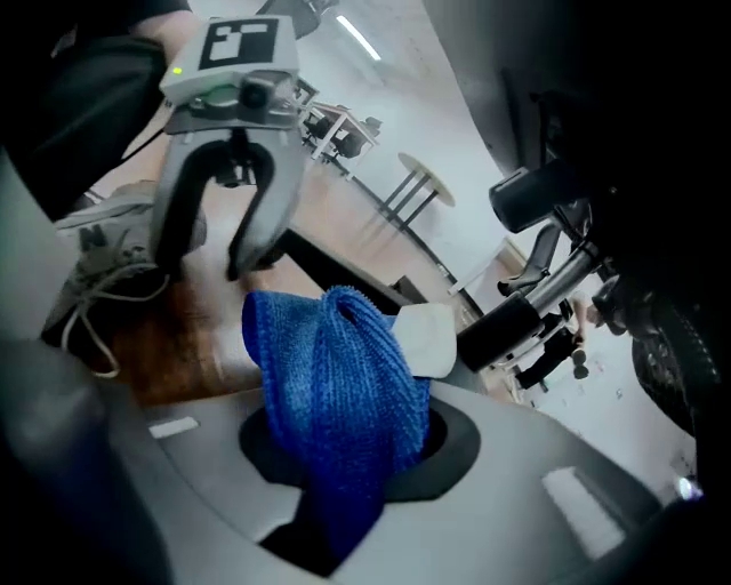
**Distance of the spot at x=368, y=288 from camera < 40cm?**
Yes

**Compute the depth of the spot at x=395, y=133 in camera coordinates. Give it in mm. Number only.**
2323

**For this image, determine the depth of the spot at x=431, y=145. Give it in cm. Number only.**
215

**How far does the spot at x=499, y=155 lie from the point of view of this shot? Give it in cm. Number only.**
22

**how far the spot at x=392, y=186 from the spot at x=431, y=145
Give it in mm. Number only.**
942

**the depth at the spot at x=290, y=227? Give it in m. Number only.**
0.22

